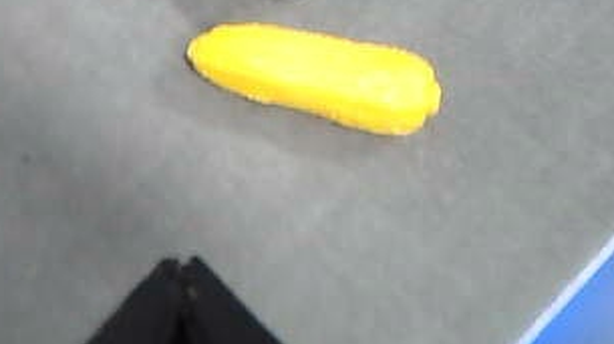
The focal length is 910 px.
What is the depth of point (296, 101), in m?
0.479
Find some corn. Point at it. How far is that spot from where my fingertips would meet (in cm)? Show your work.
Where the fingertips would meet: at (187, 323), depth ≈ 12.3 cm
Corn: at (369, 87), depth ≈ 46.0 cm
Ahead = object depth − fingertip depth = 46.0 − 12.3 = 33.7 cm
Right of the fingertips ≈ 9.5 cm
Down from the fingertips ≈ -3.8 cm
Total distance = √(ahead² + right² + down²) = √(33.7² + 9.5² + (-3.8)²) = 35.2 cm
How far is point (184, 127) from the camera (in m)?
0.508
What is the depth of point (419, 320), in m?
0.449
